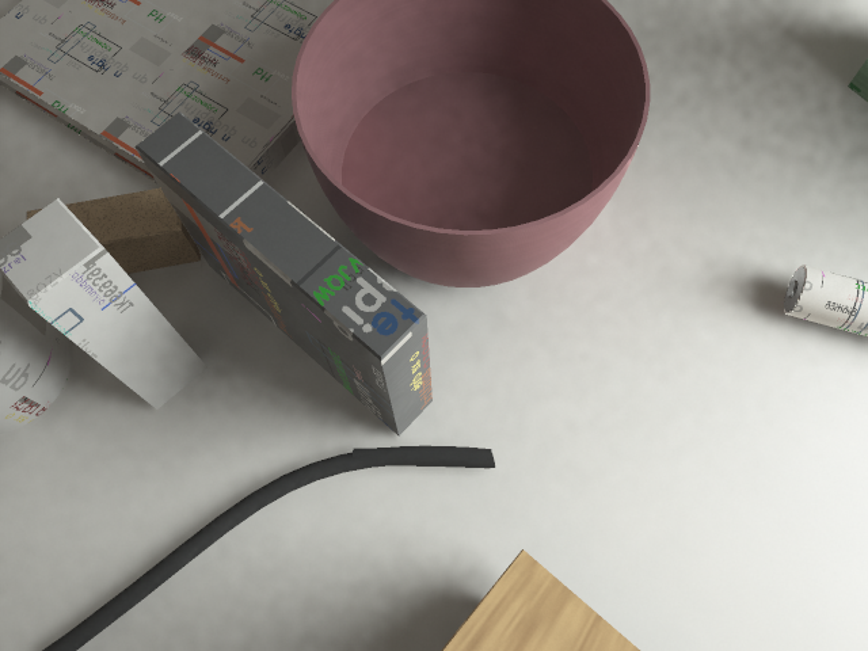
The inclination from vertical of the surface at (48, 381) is 7 degrees.
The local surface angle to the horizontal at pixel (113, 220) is 0 degrees.
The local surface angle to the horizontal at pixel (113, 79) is 0 degrees.
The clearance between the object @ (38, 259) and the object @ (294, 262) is 3 centimeters.
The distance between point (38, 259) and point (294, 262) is 7 centimeters.
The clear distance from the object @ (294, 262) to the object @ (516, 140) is 2 centimeters.
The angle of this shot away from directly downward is 23 degrees.
